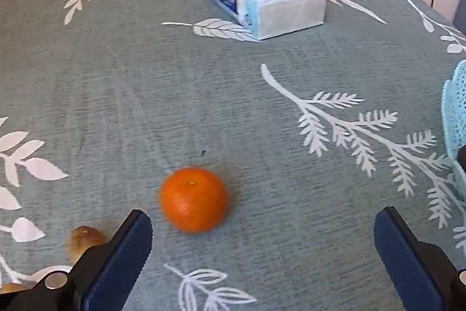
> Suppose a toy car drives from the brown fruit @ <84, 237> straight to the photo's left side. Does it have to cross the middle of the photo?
no
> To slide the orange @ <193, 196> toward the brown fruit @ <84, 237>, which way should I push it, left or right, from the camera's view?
left
